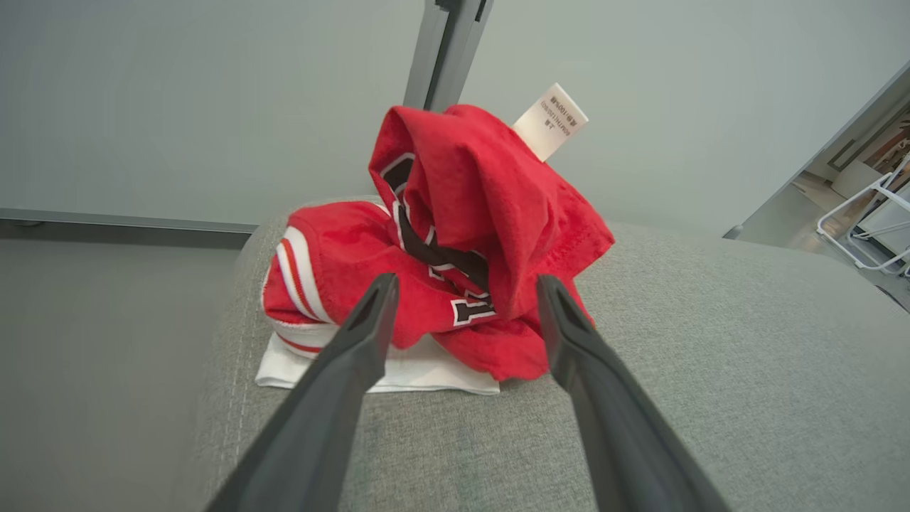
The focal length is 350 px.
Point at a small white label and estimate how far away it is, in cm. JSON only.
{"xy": [550, 121], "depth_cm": 17.4}
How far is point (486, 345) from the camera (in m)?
0.171
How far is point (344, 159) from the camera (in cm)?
56.2
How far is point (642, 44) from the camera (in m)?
0.547
